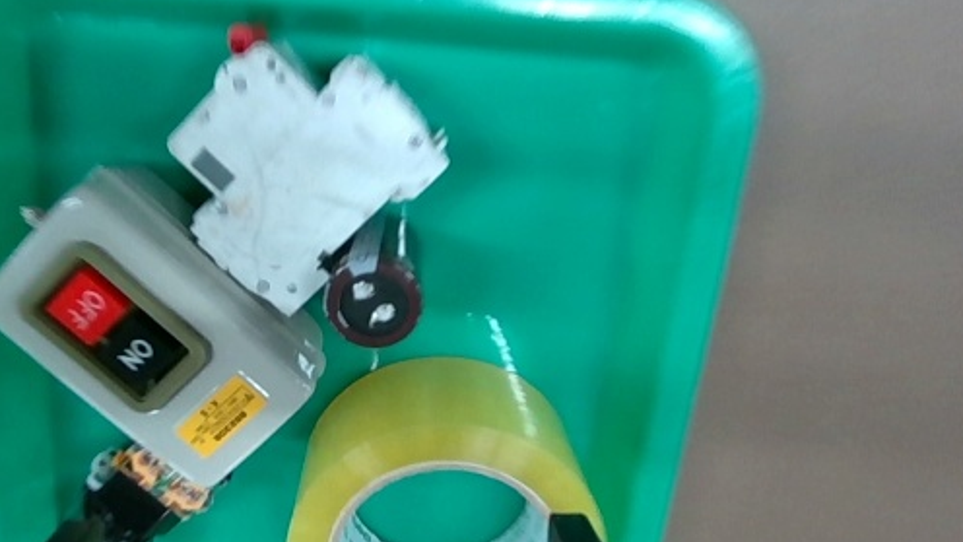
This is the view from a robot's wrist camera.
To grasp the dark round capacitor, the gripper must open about 2.7 cm.
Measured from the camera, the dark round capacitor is 22.8 cm away.
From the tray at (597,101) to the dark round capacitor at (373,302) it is 10.5 cm.
